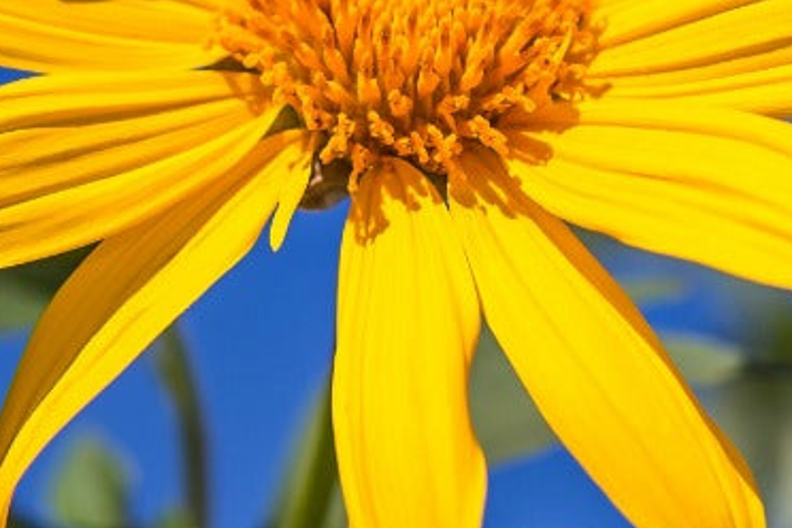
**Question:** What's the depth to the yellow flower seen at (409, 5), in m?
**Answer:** 0.291 m.

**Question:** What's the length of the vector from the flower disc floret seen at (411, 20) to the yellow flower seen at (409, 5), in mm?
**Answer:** 2 mm.

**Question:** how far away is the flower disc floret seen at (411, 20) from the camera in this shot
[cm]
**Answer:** 29.0 cm.

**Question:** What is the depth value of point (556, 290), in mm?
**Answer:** 266 mm.

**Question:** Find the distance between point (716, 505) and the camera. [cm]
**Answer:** 25.1 cm.

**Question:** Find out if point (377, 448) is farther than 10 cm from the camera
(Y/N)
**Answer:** Y.

